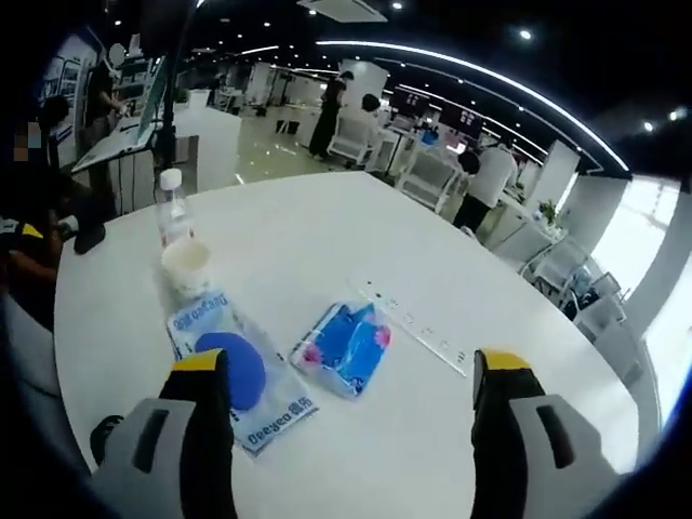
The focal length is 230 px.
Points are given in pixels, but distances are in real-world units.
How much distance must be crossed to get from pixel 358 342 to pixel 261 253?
9.88 inches

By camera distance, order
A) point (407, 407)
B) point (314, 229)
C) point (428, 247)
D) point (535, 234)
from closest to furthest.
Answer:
1. point (407, 407)
2. point (314, 229)
3. point (428, 247)
4. point (535, 234)

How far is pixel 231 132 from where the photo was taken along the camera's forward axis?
1.580 meters

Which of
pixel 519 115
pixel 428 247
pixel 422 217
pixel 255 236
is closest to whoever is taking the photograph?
pixel 255 236

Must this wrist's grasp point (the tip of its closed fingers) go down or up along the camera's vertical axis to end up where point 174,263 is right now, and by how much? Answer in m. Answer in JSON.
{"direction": "up", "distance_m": 0.044}

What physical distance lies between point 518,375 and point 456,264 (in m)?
0.595

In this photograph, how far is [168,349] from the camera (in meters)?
0.214

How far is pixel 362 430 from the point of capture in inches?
8.74

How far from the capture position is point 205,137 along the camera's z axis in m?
1.453

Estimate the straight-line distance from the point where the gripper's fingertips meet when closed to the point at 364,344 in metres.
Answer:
0.186

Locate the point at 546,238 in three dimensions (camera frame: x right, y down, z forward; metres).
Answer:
(1.210, -0.102, 1.019)

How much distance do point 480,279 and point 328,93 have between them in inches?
137.44

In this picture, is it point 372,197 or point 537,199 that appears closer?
point 372,197

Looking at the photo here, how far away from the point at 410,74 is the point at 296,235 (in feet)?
20.416

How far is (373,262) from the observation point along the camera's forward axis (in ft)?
1.642

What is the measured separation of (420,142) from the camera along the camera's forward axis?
13.912 feet

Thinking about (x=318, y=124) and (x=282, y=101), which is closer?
(x=318, y=124)

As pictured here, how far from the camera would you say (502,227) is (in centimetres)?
235.9

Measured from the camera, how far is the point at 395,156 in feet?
11.782

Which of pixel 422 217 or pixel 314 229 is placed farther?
pixel 422 217

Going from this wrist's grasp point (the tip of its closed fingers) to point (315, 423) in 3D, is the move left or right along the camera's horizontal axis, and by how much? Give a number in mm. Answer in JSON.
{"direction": "left", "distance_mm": 53}

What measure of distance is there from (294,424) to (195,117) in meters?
2.399

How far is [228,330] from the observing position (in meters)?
0.263

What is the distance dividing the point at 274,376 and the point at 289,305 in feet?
0.420

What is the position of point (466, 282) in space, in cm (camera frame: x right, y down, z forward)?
(31.0, 7.4, 55.0)

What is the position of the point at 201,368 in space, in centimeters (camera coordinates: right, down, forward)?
(-6.3, 4.8, 7.3)

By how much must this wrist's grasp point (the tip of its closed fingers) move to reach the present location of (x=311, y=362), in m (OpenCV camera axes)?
(-0.059, 0.080, 0.135)
